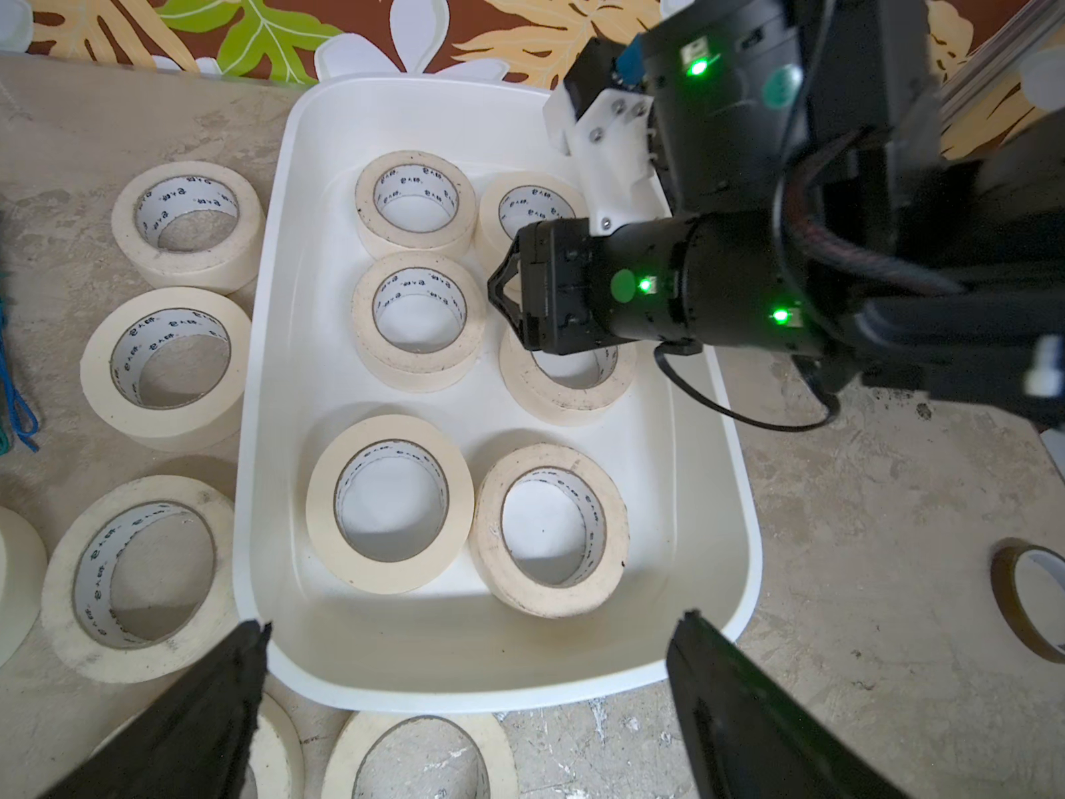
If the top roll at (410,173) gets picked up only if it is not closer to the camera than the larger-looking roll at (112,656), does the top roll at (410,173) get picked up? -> yes
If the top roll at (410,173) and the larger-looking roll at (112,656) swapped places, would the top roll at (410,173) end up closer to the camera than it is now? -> yes
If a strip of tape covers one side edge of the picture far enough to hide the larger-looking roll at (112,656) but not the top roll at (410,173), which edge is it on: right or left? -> left
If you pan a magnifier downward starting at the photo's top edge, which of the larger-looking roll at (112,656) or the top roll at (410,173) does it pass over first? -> the top roll
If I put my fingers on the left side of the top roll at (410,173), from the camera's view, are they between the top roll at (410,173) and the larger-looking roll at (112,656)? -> yes
